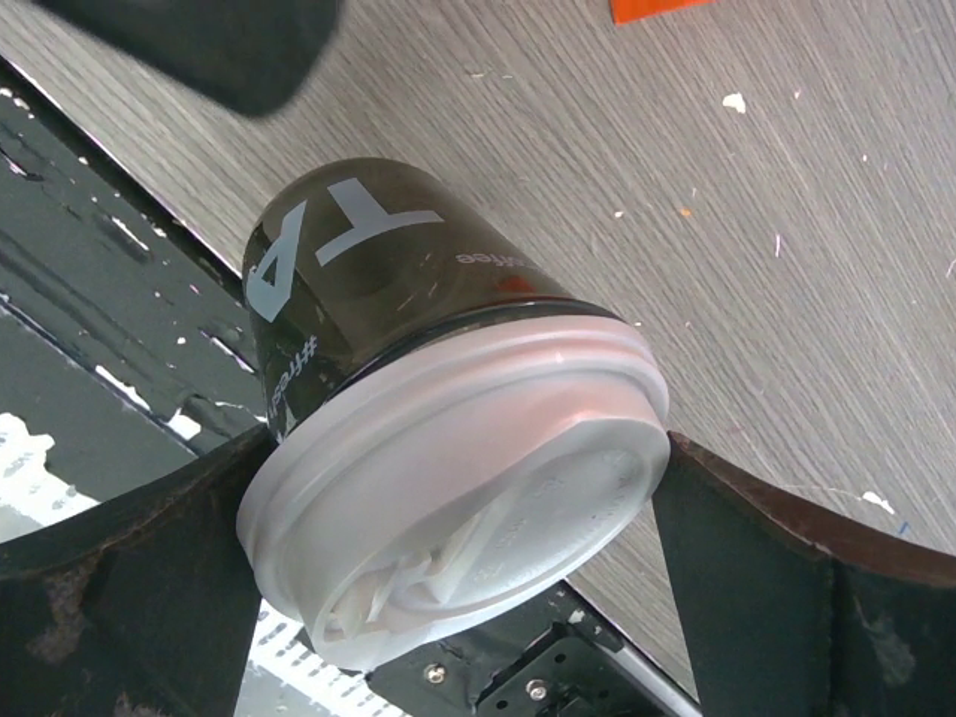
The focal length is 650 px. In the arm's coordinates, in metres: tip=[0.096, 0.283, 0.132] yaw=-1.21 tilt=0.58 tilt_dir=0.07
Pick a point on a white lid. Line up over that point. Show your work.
White lid: at (468, 471)
Where the gripper would land: (467, 444)
Gap right in the image ≈ -0.008 m
Gap up in the image ≈ 0.020 m (as if seen from straight overhead; perspective puts the point's pixel below the landing spot)
Image right, in the arm's axes = (cos(yaw), sin(yaw)) = (cos(-1.21), sin(-1.21)) = (0.353, -0.936)
Image up, in the arm's axes = (-sin(yaw), cos(yaw)) = (0.936, 0.353)
Move = gap right × image right + gap up × image up = -0.008 × (0.353, -0.936) + 0.020 × (0.936, 0.353) = (0.016, 0.015) m
Target = tip + move = (0.096, 0.283) + (0.016, 0.015) = (0.112, 0.298) m
Length of the move = √(0.016² + 0.015²) = 0.022 m
Already lined up (within 0.02 m)? 0.022 ≥ 0.02, so no
